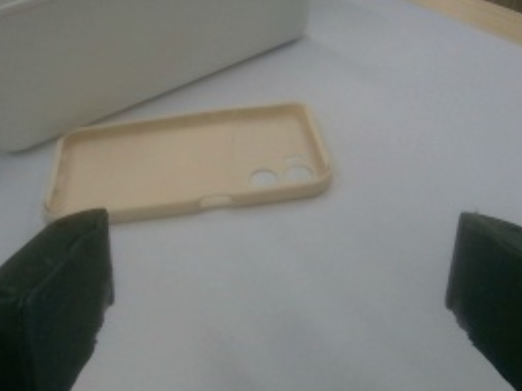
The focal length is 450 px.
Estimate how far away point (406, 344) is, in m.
0.196
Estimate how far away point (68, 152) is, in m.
0.294
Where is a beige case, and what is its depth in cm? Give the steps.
Position in the image: (189, 162)
Endpoints: (51, 182), (323, 146)
Size in pixels = sqrt((323 - 51)**2 + (182 - 146)**2) = 274 px
Actual size ~ 17.0 cm
Distance from the camera = focal length * actual size / size in pixels = 450 * 17.0 / 274 = 27.9 cm
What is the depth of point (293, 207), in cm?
25.3
